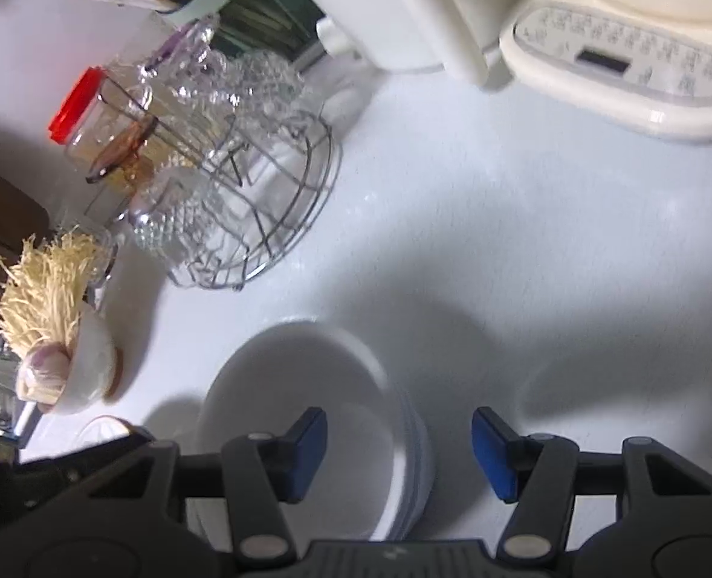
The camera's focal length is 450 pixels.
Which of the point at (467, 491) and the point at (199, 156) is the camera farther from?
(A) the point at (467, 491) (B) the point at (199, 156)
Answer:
B
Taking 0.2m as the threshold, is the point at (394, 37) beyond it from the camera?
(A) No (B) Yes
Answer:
B
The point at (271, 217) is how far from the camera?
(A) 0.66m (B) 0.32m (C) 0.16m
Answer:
B
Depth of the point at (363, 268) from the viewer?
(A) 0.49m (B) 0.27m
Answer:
B
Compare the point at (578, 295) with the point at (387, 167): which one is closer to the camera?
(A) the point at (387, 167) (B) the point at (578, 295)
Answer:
B
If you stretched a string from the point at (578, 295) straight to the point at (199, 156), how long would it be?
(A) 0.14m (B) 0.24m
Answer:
B
